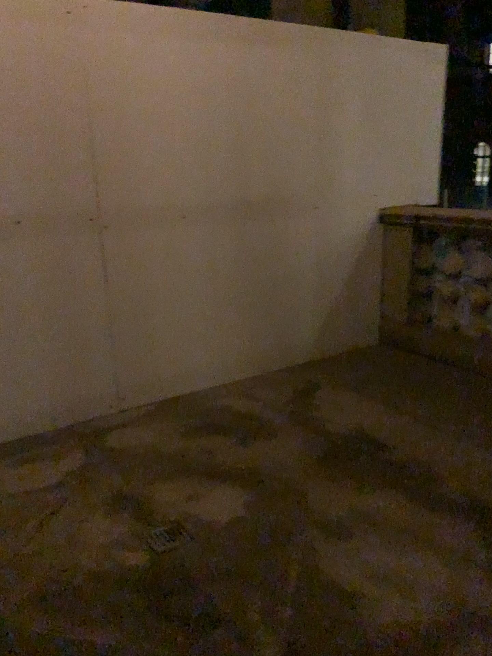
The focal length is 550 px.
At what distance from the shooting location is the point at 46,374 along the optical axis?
9.32 feet

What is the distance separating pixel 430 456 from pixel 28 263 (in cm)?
214

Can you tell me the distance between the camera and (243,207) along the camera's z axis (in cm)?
329

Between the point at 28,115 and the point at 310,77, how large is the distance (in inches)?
65.8

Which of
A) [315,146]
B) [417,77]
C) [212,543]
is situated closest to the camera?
[212,543]

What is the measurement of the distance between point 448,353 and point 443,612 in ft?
7.41

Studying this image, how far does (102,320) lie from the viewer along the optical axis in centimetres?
296

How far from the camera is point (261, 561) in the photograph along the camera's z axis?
1896 mm

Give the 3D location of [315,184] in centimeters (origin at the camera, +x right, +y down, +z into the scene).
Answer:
(45, -87, 351)

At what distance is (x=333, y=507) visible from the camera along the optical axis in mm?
2182

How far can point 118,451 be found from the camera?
8.69ft

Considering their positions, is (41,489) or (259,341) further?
(259,341)

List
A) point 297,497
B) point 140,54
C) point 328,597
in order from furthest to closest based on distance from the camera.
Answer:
point 140,54
point 297,497
point 328,597

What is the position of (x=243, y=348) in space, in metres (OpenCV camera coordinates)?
(-0.01, 0.18, 3.51)

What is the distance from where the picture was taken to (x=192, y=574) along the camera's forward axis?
1843mm

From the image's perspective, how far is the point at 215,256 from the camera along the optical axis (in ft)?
10.7

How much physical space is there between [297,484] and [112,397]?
1.23m

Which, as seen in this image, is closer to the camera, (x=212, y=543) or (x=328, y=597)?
(x=328, y=597)

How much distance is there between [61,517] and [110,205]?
154 cm

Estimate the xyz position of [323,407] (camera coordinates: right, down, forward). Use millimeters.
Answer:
(437, 485, 3078)

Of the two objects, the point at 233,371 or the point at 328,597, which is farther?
the point at 233,371

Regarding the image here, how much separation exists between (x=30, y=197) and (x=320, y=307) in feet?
6.42

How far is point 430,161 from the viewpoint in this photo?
12.9 ft
